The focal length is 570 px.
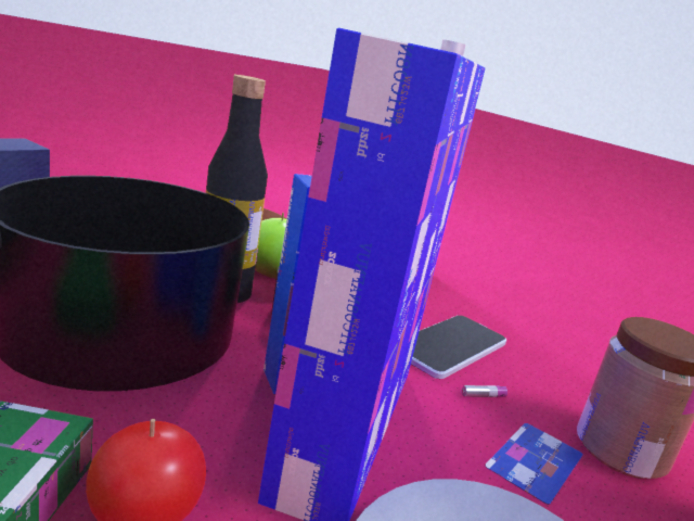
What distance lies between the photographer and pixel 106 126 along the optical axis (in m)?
1.334

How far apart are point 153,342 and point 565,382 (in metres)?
0.407

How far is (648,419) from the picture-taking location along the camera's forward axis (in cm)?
42.9

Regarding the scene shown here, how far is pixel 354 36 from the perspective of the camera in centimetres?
26.4

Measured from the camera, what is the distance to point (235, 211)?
54.9cm

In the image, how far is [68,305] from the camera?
1.361ft

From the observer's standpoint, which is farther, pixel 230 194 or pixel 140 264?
pixel 230 194

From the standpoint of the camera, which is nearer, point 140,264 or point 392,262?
point 392,262

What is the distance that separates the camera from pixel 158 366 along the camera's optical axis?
454mm

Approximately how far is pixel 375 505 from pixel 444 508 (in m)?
0.049

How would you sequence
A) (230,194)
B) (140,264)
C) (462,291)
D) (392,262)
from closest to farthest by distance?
1. (392,262)
2. (140,264)
3. (230,194)
4. (462,291)

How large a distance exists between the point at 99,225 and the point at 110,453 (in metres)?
0.322

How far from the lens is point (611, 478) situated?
1.465ft

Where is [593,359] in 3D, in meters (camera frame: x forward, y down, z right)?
(0.646, 0.116, 0.289)

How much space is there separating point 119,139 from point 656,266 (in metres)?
1.140

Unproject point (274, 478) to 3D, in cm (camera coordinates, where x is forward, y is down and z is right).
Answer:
(35.4, 13.4, -4.4)

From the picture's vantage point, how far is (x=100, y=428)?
1.333 ft
